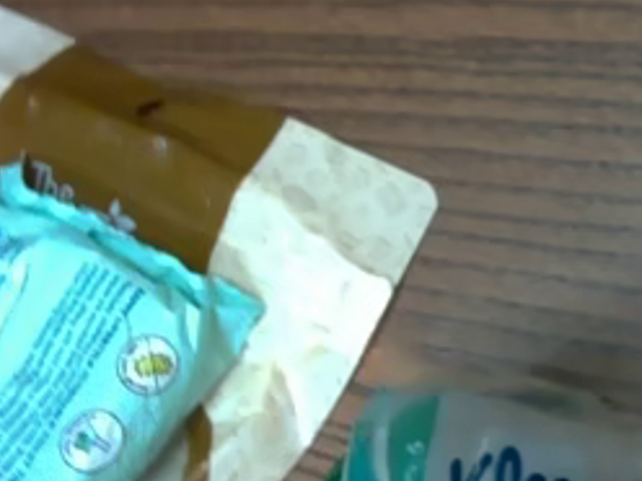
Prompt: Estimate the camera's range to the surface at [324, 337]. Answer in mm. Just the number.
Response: 204

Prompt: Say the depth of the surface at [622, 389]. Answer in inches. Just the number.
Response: 7.2

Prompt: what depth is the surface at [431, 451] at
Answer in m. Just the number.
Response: 0.089

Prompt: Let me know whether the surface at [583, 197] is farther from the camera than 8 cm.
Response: Yes

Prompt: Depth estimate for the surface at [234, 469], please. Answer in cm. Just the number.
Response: 20.0

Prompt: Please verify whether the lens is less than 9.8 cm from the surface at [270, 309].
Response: No

